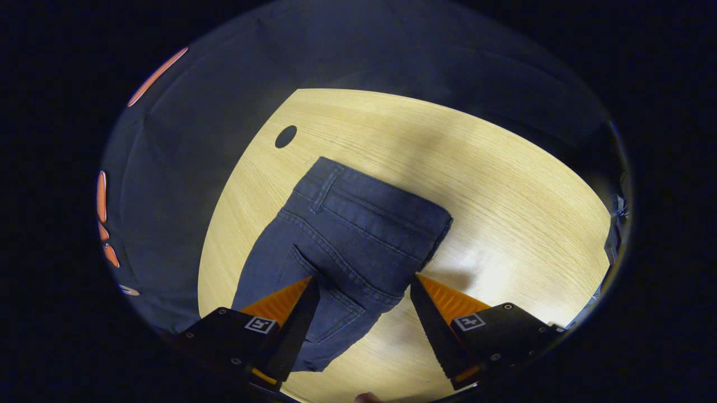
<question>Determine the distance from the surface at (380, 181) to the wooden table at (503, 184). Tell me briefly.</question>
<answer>roughly 13.0 centimeters</answer>
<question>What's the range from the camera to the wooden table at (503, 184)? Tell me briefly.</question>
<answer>Approximately 13.4 centimeters.</answer>
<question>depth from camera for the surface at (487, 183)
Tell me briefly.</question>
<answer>Estimated at 14.3 centimeters.</answer>
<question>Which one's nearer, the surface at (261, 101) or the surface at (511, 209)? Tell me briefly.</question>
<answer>That would be the surface at (511, 209).</answer>
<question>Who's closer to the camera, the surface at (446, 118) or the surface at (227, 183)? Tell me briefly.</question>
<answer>It looks like the surface at (446, 118) is nearer.</answer>
